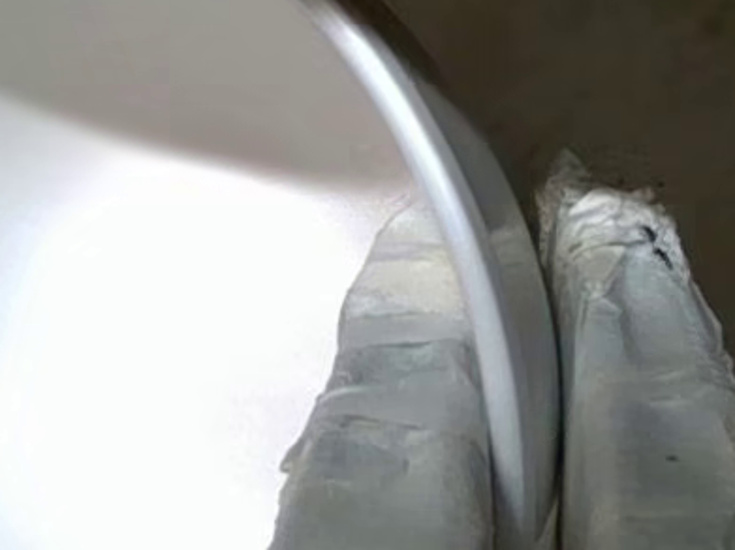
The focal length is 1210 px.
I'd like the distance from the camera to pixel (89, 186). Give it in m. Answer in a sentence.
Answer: The distance between the lens and pixel (89, 186) is 0.158 m.
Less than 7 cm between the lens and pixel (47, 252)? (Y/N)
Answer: N.
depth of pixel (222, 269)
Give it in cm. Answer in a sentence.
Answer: The camera is separated from pixel (222, 269) by 15.6 cm.
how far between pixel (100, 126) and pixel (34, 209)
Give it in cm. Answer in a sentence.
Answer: The 3D distance between pixel (100, 126) and pixel (34, 209) comes to 1.5 cm.
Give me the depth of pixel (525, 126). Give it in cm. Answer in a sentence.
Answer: From the lens, pixel (525, 126) is about 70.5 cm away.
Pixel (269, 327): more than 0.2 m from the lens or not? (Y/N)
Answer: N.
